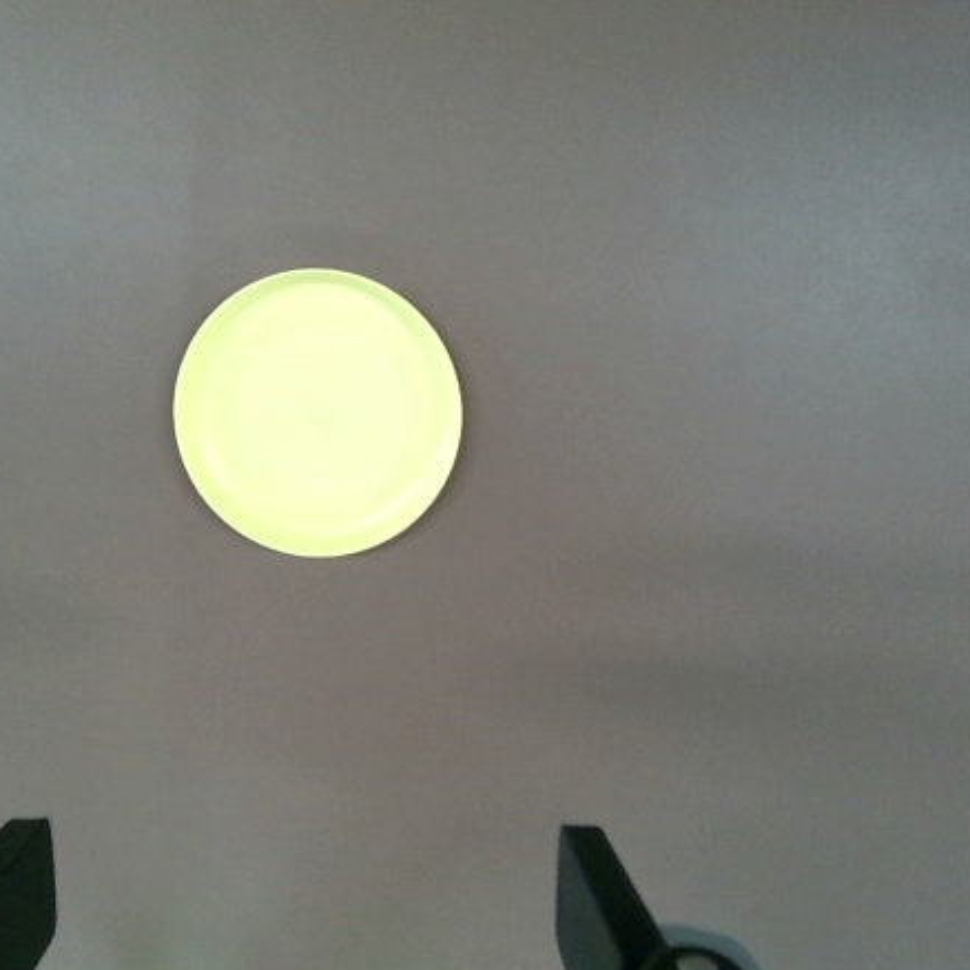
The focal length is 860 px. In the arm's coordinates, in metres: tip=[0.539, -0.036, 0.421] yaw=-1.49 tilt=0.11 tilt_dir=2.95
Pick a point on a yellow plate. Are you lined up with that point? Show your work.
Yellow plate: at (317, 408)
Where the gripper would land: (367, 483)
Offset right in the picture: about -0.032 m
Offset up in the picture: about 0.051 m
Picture right, in the arm's axes = (cos(yaw), sin(yaw)) = (cos(-1.49), sin(-1.49)) = (0.081, -0.997)
Picture up, in the arm's axes = (-sin(yaw), cos(yaw)) = (0.997, 0.081)
Move = offset right * picture right + offset up * picture up = -0.032 * (0.081, -0.997) + 0.051 * (0.997, 0.081) = (0.048, 0.036) m
New position = tip + move = (0.539, -0.036) + (0.048, 0.036) = (0.587, 0.000) m
Distance to move = sqrt(0.048^2 + 0.036^2) = 0.060 m
Lined up (within 0.02 m)? 0.060 >= 0.02, so no
